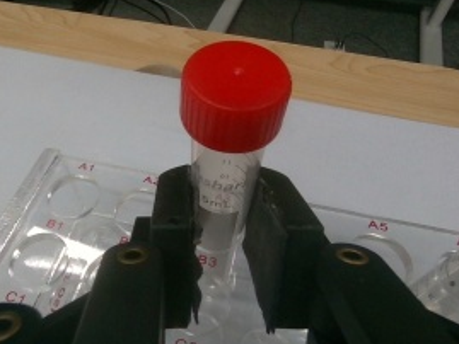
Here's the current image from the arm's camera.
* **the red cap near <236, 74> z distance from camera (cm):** 5.5
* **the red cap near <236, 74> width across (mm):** 16
